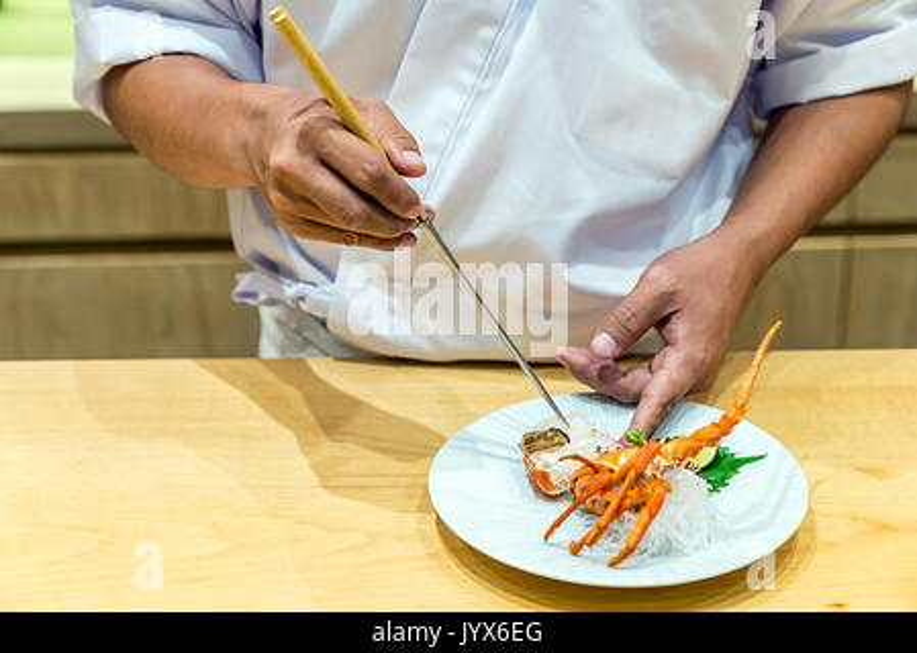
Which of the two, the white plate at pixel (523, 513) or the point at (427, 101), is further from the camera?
point at (427, 101)
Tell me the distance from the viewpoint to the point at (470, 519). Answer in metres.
1.073
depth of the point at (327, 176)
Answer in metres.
1.100
